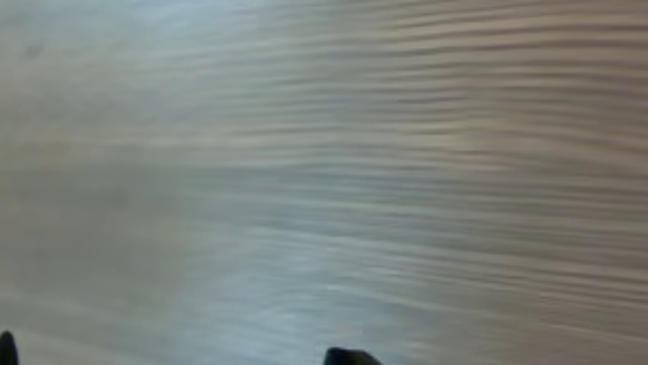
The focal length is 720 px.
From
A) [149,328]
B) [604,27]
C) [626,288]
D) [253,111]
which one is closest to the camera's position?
[604,27]

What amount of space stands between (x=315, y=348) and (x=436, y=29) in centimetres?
11.0

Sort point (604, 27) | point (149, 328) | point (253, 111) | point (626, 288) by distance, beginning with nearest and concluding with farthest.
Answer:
1. point (604, 27)
2. point (626, 288)
3. point (253, 111)
4. point (149, 328)

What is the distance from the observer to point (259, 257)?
0.753 feet

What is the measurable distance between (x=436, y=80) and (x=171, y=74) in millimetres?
80

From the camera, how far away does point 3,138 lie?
0.257 m

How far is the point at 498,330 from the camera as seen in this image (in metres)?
0.207

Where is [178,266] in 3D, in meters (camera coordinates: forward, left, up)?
(0.246, 0.051, -0.029)

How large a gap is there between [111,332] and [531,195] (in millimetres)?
168

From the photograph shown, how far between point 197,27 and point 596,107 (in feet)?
0.341

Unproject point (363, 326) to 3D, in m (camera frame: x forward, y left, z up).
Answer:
(0.224, -0.010, -0.042)

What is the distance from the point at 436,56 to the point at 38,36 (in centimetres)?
13.3

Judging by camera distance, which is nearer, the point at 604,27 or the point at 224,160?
the point at 604,27

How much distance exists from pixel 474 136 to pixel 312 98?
43mm

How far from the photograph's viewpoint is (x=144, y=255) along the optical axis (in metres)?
0.251

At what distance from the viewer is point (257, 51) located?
19.9cm

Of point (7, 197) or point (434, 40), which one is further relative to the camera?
point (7, 197)

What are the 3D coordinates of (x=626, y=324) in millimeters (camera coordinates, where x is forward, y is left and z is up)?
(192, -70, -33)

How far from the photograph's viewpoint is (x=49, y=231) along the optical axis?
267 millimetres

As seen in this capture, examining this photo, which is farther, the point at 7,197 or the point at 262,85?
the point at 7,197

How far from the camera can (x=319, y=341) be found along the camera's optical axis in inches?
9.22

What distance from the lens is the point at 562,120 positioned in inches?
6.96

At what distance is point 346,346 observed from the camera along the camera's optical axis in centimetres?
23.0
